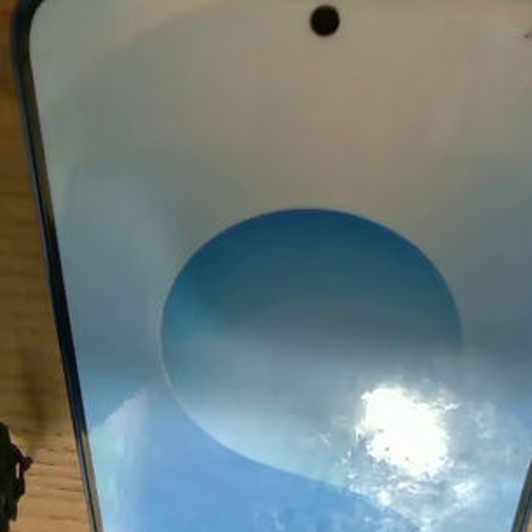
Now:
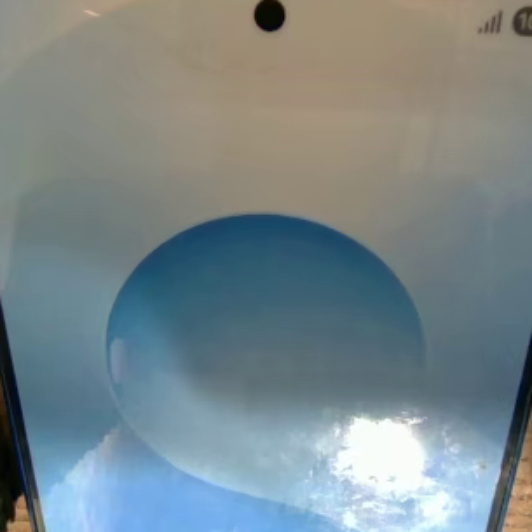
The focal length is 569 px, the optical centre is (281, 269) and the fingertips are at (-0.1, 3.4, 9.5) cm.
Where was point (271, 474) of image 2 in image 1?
[310, 453]
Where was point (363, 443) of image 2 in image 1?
[399, 426]
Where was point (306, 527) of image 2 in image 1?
[343, 504]
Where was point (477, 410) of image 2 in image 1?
[511, 397]
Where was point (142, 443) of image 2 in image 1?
[187, 419]
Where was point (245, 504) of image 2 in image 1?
[284, 481]
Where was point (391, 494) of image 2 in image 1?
[425, 475]
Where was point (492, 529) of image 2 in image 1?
[522, 512]
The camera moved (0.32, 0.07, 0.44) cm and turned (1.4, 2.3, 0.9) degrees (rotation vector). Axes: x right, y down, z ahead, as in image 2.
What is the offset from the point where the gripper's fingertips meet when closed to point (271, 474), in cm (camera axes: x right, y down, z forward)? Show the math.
In image 1: (310, 453)
Lens distortion: small
Corrected for the turn = (310, 453) rotated by (-1.4, -2.3, -0.9) degrees = (290, 468)
Parallax in x = 290 - 271 = 19 px
Pixels from centre = 290 - 281 = 9 px
Depth = (focal length * move right - pixels from centre * move ahead) / parallax = (569 * 0.32 - 9 * 0.44) / 19 = (182.08 - 3.96) / 19 = 178.12 / 19 = 9.4 cm
Right of the camera = (x - centre x) * depth / focal length = (271 - 281) * 9.4 / 569 = -0.2 cm
Down from the camera = (y - centre y) * depth / focal length = (474 - 269) * 9.4 / 569 = 3.4 cm
Offset = (right, down, depth) - fingertips = (-0.2, 3.4, 9.4) - (-0.1, 3.4, 9.5) = (-0.1, 0.0, -0.1) cm
Between the fingers? yes
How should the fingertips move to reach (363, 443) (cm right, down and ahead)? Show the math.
In image 1: (399, 426)
Lens distortion: small
Corrected for the turn = (399, 426) rotated by (-1.4, -2.3, -0.9) degrees = (379, 438)
Parallax in x = 379 - 363 = 16 px
Pixels from centre = 379 - 281 = 98 px
Depth = (focal length * move right - pixels from centre * move ahead) / parallax = (569 * 0.32 - 98 * 0.44) / 16 = (182.08 - 43.12) / 16 = 138.96 / 16 = 8.7 cm
Right of the camera = (x - centre x) * depth / focal length = (363 - 281) * 8.7 / 569 = 1.3 cm
Down from the camera = (y - centre y) * depth / focal length = (443 - 269) * 8.7 / 569 = 2.7 cm
Offset = (right, down, depth) - fingertips = (1.3, 2.7, 8.7) - (-0.1, 3.4, 9.5) = (1.4, -0.7, -0.8) cm
Between the fingers? maybe
